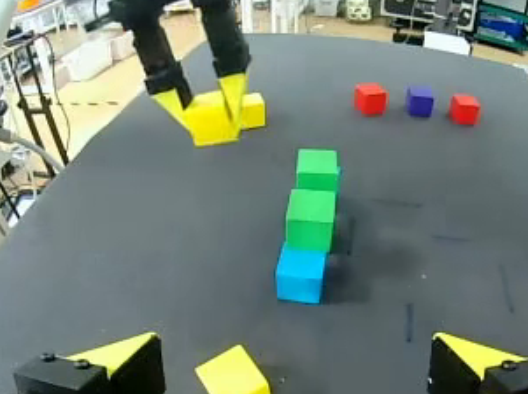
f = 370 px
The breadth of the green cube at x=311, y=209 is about 30 mm.
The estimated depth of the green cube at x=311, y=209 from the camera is 238 mm.
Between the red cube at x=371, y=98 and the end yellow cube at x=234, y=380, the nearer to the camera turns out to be the end yellow cube.
